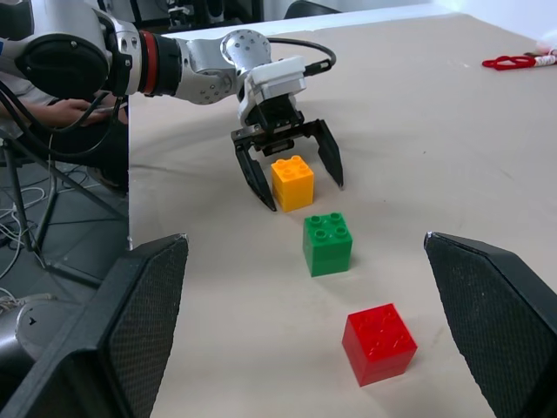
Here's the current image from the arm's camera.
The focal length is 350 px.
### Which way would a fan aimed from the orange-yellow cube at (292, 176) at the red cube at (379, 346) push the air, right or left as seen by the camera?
right

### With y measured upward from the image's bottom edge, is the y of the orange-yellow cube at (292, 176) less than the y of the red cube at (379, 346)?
no

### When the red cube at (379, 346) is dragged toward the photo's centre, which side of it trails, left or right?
right

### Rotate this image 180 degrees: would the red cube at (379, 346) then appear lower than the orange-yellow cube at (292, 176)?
no

